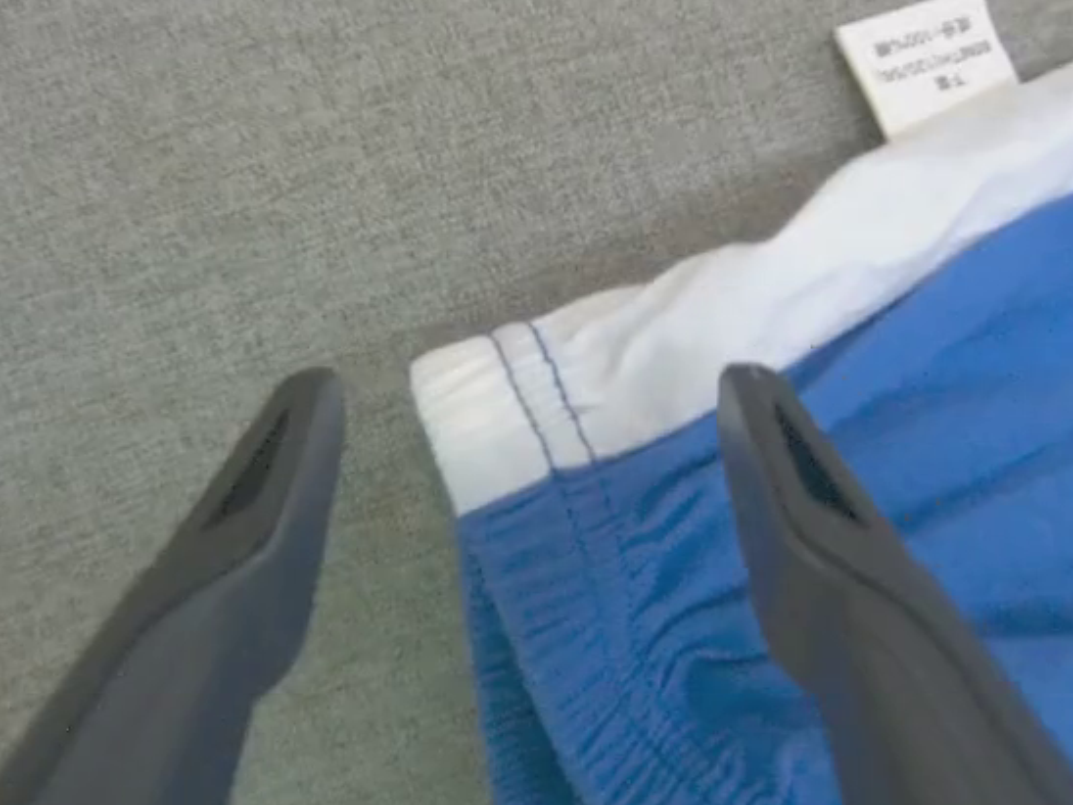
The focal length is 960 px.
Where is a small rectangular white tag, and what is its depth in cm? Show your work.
Location: (929, 61)
Edge pixels: (860, 85), (993, 24)
Size in the image = √((993 - 860)² + (85 - 24)²) = 146 px
Actual size ≈ 2.4 cm
Distance from the camera = focal length × actual size / size in the image = 960 × 2.4 / 146 = 15.8 cm
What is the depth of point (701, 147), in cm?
14.7
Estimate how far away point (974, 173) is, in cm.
14.2
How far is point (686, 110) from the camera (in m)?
0.146
